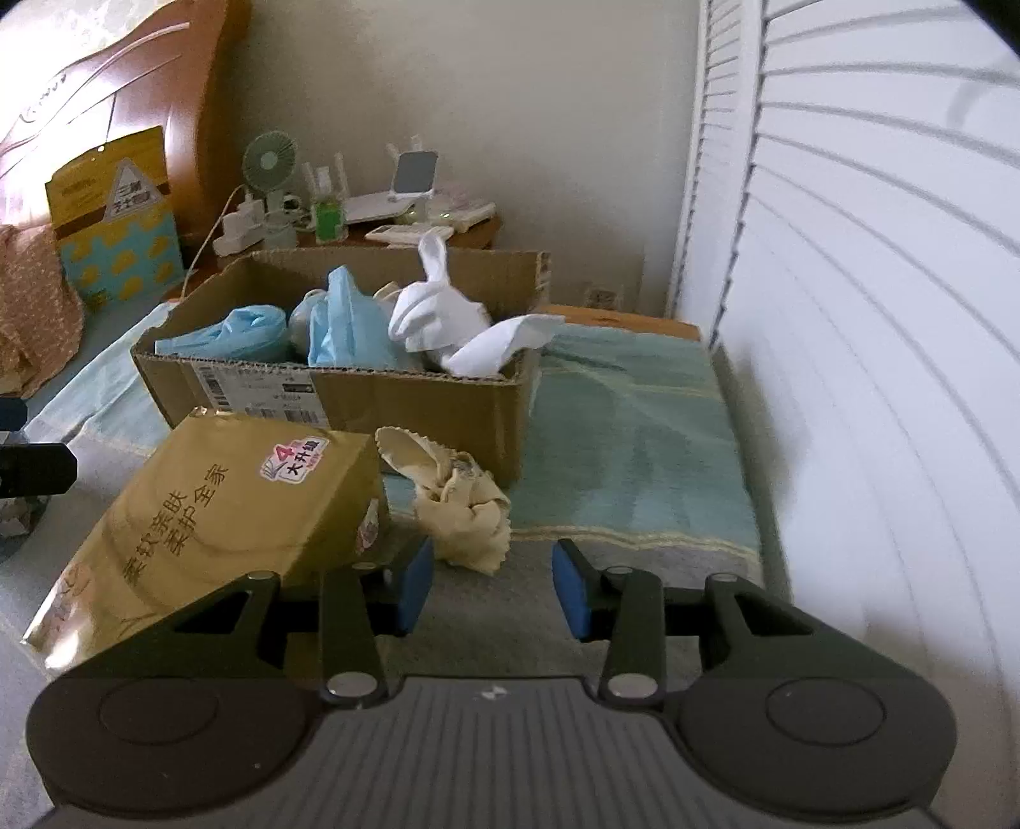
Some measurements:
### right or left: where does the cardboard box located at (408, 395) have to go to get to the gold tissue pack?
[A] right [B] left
[B]

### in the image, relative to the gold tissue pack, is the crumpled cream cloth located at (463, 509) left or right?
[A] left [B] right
[B]

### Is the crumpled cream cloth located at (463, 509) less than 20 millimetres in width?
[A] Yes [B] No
[B]

